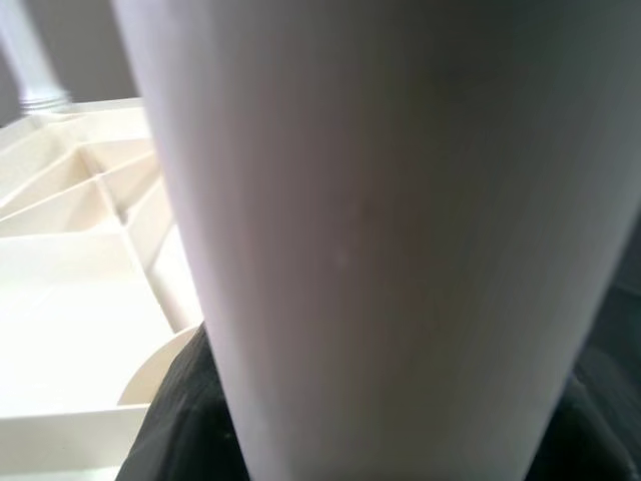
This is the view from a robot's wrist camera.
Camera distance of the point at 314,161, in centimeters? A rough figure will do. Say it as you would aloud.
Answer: four centimetres
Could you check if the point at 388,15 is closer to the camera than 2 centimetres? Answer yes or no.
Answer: no
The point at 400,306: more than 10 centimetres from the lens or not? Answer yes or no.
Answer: no
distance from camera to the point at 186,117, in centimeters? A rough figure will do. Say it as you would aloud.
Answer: five centimetres
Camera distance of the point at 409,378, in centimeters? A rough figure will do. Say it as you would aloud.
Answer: five centimetres
